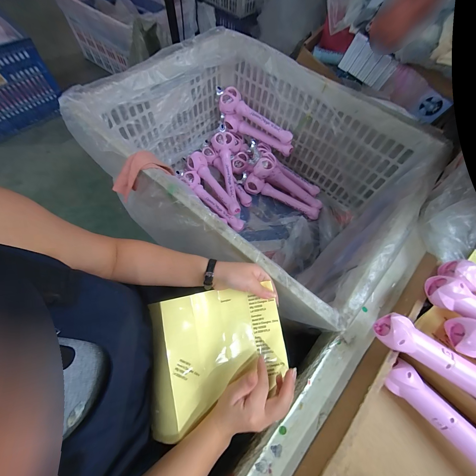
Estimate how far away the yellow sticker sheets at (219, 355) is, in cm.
36.1
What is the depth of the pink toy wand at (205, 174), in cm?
89.5
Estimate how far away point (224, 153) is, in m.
0.86
